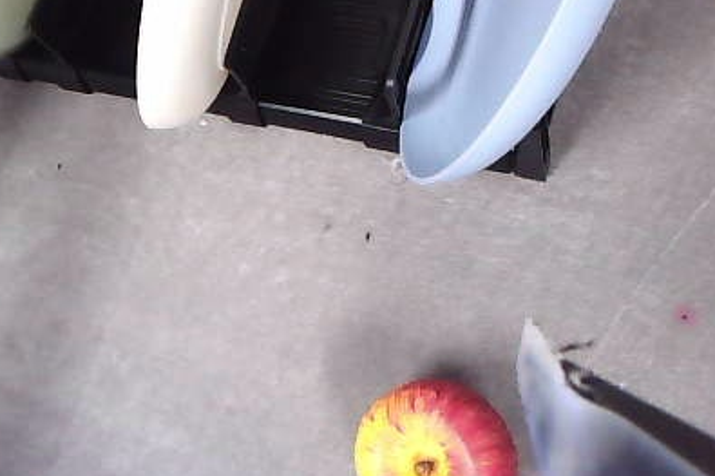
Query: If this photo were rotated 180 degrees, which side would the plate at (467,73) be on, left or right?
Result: Left.
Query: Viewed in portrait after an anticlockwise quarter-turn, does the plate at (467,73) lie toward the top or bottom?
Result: Top.
